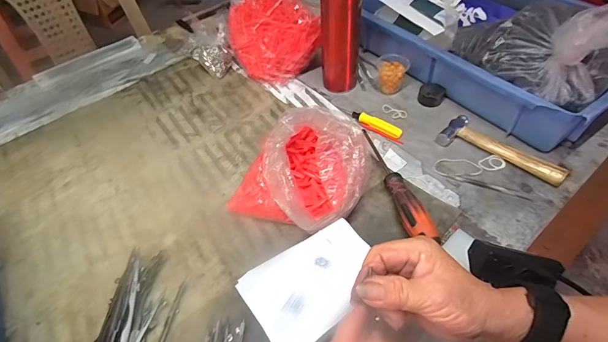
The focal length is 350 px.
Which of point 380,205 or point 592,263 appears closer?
point 380,205

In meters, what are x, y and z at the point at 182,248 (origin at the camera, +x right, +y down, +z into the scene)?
(-0.148, 0.094, 0.424)

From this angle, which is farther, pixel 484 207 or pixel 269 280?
pixel 484 207

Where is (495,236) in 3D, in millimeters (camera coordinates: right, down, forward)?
(221, 75, 402)

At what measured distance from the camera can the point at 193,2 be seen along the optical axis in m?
2.173

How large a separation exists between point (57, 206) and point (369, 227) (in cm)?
41.2

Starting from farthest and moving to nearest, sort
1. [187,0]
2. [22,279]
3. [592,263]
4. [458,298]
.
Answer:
[187,0]
[592,263]
[22,279]
[458,298]

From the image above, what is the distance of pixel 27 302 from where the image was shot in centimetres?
38.8

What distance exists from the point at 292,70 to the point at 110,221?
1.201 ft

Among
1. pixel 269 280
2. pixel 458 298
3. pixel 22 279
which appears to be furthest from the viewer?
pixel 22 279

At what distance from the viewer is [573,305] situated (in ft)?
0.855

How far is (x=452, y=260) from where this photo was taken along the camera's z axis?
0.846 ft

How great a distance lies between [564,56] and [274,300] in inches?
17.09

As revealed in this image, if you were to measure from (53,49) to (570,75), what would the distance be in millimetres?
1090

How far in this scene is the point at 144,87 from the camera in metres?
0.606

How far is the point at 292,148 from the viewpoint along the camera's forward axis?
1.524ft

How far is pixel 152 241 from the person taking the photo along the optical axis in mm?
431

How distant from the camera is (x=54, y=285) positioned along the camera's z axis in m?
0.398

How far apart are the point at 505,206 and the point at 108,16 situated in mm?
2352

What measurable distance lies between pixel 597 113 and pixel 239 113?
483 mm

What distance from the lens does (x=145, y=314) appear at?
1.196 ft

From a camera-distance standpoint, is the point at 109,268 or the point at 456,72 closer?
the point at 109,268

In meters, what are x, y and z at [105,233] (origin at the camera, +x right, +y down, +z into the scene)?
(-0.252, 0.080, 0.441)
